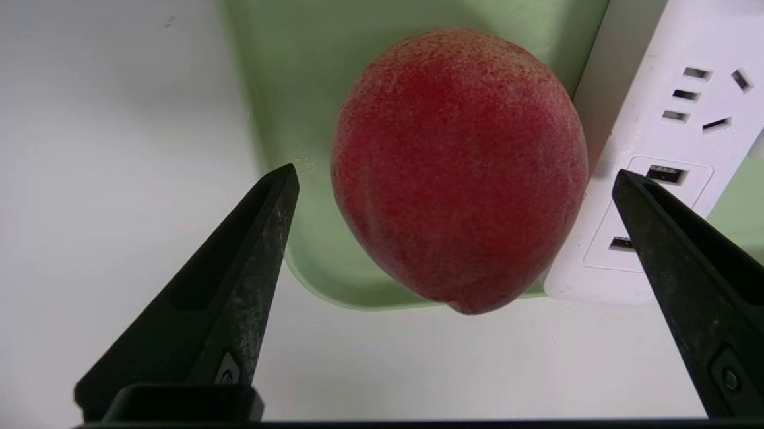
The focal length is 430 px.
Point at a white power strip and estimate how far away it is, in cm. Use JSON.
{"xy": [702, 49], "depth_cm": 11.5}
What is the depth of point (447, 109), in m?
0.092
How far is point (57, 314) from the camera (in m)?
0.189
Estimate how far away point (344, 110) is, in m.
0.108
